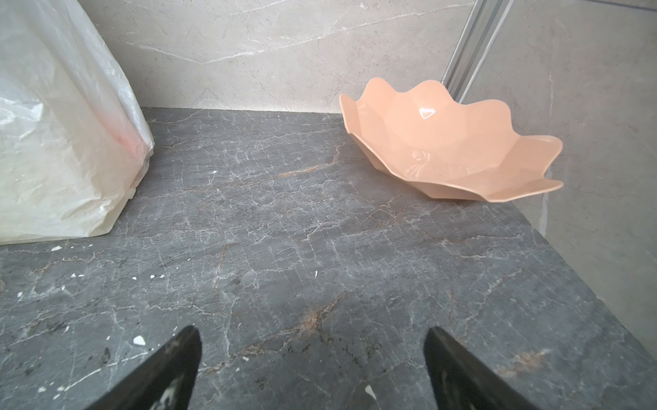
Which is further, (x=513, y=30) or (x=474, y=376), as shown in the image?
(x=513, y=30)

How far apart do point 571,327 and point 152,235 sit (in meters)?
0.375

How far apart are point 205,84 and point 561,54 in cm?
50.7

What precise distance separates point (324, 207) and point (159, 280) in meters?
0.165

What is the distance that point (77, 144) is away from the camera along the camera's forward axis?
0.180 m

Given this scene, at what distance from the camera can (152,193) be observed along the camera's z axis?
25.4cm

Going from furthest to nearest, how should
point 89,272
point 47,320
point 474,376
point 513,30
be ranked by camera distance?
point 513,30
point 89,272
point 47,320
point 474,376

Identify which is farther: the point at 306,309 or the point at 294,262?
the point at 294,262

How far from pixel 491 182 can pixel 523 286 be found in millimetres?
116

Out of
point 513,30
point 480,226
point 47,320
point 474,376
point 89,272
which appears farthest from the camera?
point 513,30

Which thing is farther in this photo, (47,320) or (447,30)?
(447,30)

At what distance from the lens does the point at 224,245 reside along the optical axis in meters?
0.217

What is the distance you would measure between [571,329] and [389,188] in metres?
0.195

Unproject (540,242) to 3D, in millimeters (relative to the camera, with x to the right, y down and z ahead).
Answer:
(248, 38, 252)

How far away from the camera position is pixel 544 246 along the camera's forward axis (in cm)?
24.9

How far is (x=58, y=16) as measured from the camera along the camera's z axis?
181 millimetres

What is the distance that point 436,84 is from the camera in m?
0.360

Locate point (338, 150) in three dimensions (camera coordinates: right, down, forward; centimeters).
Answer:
(3.4, -7.5, 33.9)

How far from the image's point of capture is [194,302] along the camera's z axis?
181 mm

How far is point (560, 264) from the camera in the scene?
0.770 feet

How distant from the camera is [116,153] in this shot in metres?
0.217

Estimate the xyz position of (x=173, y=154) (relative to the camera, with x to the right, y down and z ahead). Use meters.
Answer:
(-0.186, -0.062, 0.303)

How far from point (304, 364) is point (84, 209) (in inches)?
8.50
